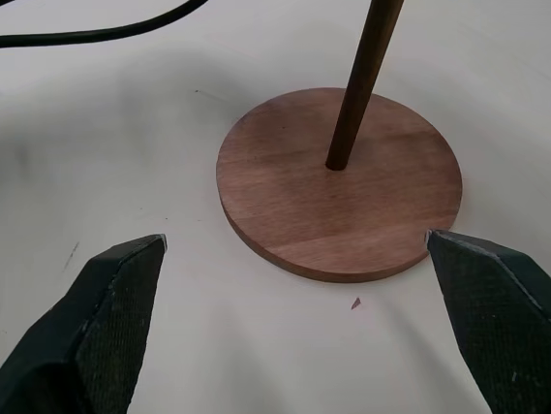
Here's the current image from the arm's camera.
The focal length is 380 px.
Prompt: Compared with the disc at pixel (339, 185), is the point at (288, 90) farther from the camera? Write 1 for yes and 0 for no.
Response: 1

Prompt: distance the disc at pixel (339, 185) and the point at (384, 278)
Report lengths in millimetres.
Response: ~57 millimetres

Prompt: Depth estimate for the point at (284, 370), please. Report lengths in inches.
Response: ~6.6 inches

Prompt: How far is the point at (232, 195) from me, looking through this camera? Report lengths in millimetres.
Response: ~214 millimetres

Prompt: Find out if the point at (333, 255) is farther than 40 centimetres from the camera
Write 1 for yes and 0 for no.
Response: 0

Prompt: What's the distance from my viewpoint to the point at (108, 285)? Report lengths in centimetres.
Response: ~6.6 centimetres

